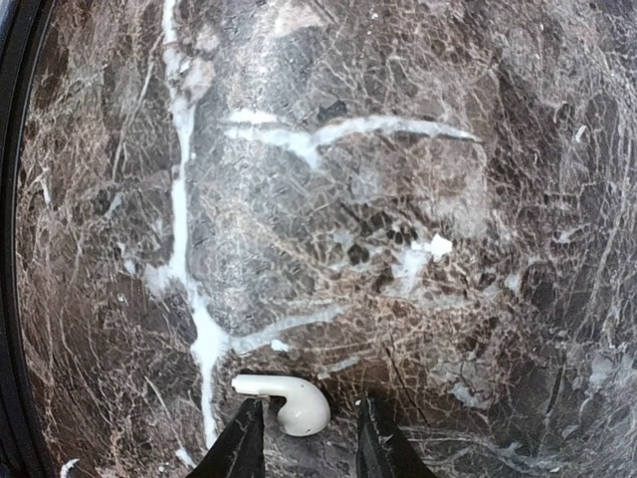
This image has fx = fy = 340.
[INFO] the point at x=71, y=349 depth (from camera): 4.6 inches.
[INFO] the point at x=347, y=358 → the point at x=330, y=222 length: 1.6 inches.
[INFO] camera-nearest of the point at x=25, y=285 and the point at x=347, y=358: The point at x=347, y=358.
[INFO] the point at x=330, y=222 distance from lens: 3.6 inches.
